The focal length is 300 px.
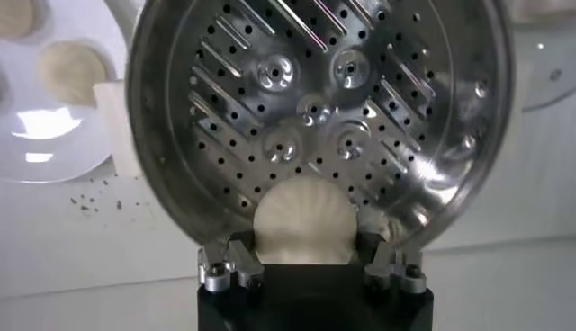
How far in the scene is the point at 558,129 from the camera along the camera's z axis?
477 mm

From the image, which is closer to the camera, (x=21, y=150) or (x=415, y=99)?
(x=415, y=99)

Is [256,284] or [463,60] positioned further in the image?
[463,60]

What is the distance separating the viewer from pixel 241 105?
29.1 cm

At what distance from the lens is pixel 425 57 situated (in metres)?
0.285

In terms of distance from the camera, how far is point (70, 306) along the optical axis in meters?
0.487

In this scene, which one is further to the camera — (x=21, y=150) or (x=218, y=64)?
(x=21, y=150)

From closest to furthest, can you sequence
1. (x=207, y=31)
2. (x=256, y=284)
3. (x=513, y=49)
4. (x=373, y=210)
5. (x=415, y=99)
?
(x=256, y=284) < (x=513, y=49) < (x=207, y=31) < (x=415, y=99) < (x=373, y=210)

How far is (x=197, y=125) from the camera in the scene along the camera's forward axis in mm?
295

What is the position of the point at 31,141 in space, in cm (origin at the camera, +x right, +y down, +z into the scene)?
(-37.9, -3.7, 42.5)

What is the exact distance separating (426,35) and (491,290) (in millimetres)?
400

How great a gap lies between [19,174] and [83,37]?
22.9cm

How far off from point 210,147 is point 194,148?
0.016 metres

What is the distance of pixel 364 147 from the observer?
311 millimetres

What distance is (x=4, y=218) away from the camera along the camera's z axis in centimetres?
47.1

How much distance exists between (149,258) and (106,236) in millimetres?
80

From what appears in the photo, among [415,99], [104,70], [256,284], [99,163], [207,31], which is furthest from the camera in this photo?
[99,163]

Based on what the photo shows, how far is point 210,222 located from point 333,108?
0.166 m

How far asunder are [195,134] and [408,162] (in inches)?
8.91

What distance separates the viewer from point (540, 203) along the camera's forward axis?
1.726 ft

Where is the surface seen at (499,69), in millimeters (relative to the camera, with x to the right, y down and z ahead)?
(165, -77, 230)

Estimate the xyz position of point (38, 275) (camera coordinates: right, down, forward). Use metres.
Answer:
(-0.443, 0.191, 0.512)

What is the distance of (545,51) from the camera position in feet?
1.414
